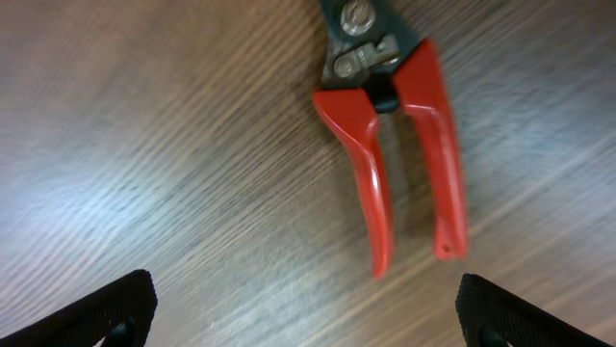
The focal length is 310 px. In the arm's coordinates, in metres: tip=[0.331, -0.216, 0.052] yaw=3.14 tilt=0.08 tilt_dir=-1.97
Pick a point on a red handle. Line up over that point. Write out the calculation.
Red handle: at (345, 109)
Spot straight below the gripper: (301, 198)
Error right in the picture ≈ 0.018 m
Error up in the picture ≈ 0.045 m
Picture right, in the arm's axes = (cos(yaw), sin(yaw)) = (cos(3.14), sin(3.14)) = (-1.000, 0.002)
Picture up, in the arm's axes = (-sin(yaw), cos(yaw)) = (-0.002, -1.000)
Move = error right × picture right + error up × picture up = 0.018 × (-1.000, 0.002) + 0.045 × (-0.002, -1.000) = (-0.018, -0.045) m
Target = tip + move = (0.331, -0.216) + (-0.018, -0.045) = (0.313, -0.261) m
Distance to move = √((-0.018)² + (-0.045)²) = 0.048 m
Lined up before the move (within 0.02 m)? 0.048 ≥ 0.02, so no
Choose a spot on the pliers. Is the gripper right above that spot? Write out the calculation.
Pliers: at (381, 71)
Spot straight below the gripper: (301, 198)
Error right in the picture ≈ 0.032 m
Error up in the picture ≈ 0.060 m
Picture right, in the arm's axes = (cos(yaw), sin(yaw)) = (cos(3.14), sin(3.14)) = (-1.000, 0.002)
Picture up, in the arm's axes = (-sin(yaw), cos(yaw)) = (-0.002, -1.000)
Move = error right × picture right + error up × picture up = 0.032 × (-1.000, 0.002) + 0.060 × (-0.002, -1.000) = (-0.032, -0.060) m
Target = tip + move = (0.331, -0.216) + (-0.032, -0.060) = (0.299, -0.276) m
Distance to move = √((-0.032)² + (-0.060)²) = 0.068 m
Lined up (within 0.02 m)? 0.068 ≥ 0.02, so no
